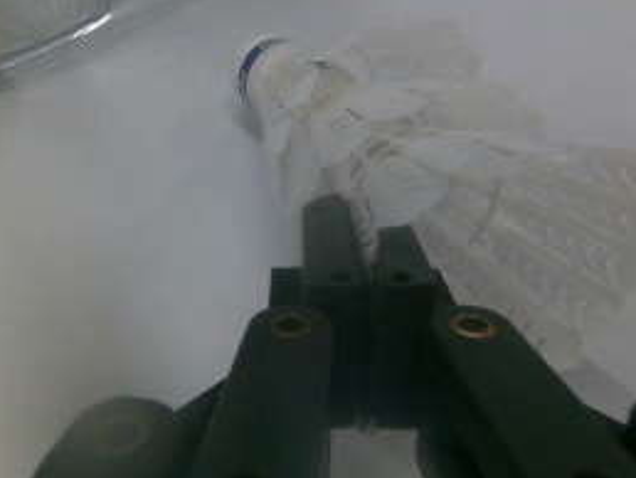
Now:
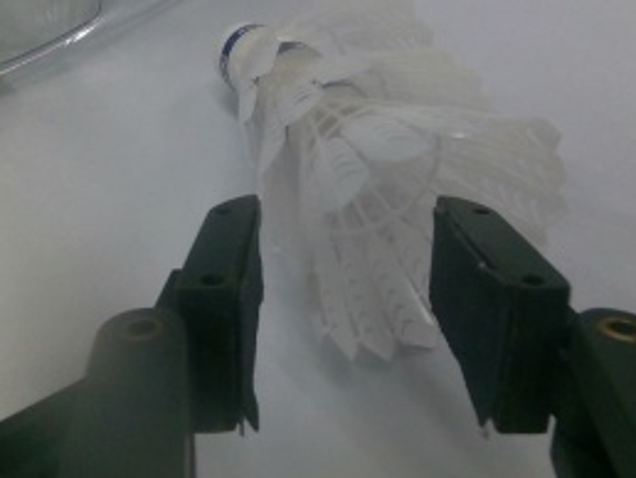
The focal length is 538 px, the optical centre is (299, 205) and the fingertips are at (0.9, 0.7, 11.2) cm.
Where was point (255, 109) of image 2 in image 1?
[284, 128]
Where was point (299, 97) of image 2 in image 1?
[337, 121]
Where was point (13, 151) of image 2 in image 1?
[12, 152]
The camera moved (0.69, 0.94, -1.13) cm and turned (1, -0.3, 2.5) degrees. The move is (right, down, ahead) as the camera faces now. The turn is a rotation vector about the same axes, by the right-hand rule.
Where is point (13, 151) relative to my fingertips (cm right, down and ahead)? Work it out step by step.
Same point in image 1: (12, 152)
Lens distortion: small
Without the rotation = (12, 152) rotated by (-1, 0.3, -2.5) degrees = (14, 174)
Disparity in y = 174 − 151 = 23 px
Pixels from centre = 174 − 205 = -31 px
Depth = (focal length × move down − pixels from centre × move ahead) / disparity = (538 × 0.94 − (-31) × (-1.13)) / 23 = (505.72 − 35.03) / 23 = 470.69 / 23 = 20.5 cm
Right of the camera = (x − centre x) × depth / focal length = (13 − 299) × 20.5 / 538 = -10.9 cm
Down from the camera = (y − centre y) × depth / focal length = (151 − 205) × 20.5 / 538 = -2.1 cm
Offset = (right, down, depth) − fingertips = (-10.9, -2.1, 20.5) − (0.9, 0.7, 11.2) = (-11.8, -2.8, 9.3) cm
Between the fingers? no
